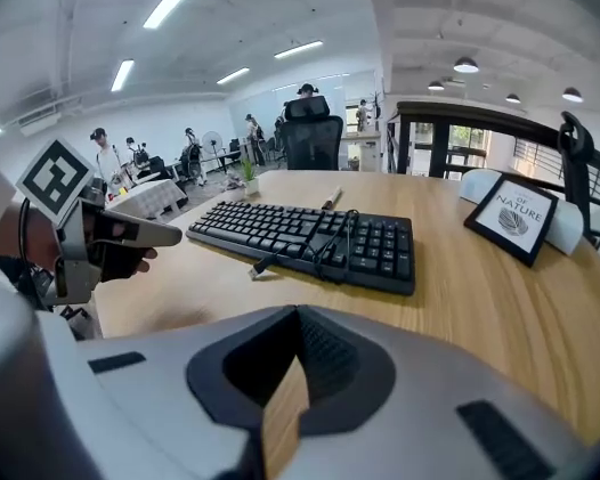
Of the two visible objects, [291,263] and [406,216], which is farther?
[406,216]

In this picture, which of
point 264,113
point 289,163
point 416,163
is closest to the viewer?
point 289,163

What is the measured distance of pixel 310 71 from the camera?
3.535 metres

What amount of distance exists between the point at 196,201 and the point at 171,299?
345.6 centimetres

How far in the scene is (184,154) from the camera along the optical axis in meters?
3.749

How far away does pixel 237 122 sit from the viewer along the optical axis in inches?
198.48

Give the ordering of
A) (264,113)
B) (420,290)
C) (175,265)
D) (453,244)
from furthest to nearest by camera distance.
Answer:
(264,113) > (175,265) > (453,244) > (420,290)

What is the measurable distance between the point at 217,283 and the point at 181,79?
6366 millimetres

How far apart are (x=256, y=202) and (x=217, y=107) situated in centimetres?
678.9

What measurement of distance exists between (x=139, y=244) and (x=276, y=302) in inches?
7.45

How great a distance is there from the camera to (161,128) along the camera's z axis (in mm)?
3471

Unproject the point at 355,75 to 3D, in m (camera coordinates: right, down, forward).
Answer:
(1.534, -4.405, 3.316)

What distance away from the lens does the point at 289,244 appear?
250 millimetres

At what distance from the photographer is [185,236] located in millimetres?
363

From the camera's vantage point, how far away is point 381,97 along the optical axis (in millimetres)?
3308

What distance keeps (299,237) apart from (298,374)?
0.175 m

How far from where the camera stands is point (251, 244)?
270 millimetres

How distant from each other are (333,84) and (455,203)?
5.345 meters

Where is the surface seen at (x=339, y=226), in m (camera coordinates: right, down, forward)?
(0.060, -0.021, 0.258)

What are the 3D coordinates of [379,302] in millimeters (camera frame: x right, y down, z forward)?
(91, 74, 185)

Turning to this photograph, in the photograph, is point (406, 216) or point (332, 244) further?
point (406, 216)

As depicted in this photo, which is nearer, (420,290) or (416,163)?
(420,290)

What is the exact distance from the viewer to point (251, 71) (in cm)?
386.1
